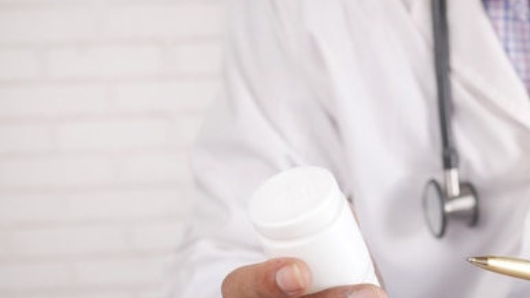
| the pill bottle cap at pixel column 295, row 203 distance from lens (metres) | 0.63 |
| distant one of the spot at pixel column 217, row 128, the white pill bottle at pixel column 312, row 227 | spot at pixel column 217, row 128 |
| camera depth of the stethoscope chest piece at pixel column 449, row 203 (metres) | 0.99 |
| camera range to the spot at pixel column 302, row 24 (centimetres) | 101 |
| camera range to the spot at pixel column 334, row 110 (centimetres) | 103 |
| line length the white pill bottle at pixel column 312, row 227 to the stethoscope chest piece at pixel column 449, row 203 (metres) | 0.36 |
